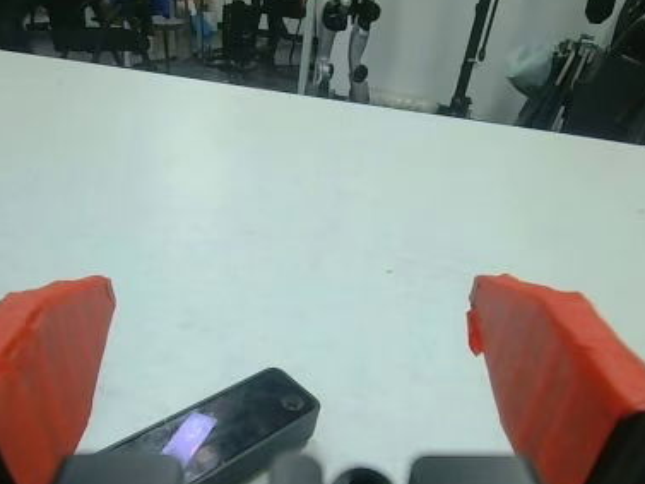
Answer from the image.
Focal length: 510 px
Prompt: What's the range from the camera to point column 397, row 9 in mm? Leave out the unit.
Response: 3342

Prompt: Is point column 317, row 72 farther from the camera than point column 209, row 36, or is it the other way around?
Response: point column 209, row 36

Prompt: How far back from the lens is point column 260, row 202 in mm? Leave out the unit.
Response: 366

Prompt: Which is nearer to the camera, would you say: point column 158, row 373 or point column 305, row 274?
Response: point column 158, row 373

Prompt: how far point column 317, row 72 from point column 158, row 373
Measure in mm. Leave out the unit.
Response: 3504

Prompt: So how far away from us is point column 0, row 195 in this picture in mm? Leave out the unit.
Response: 321

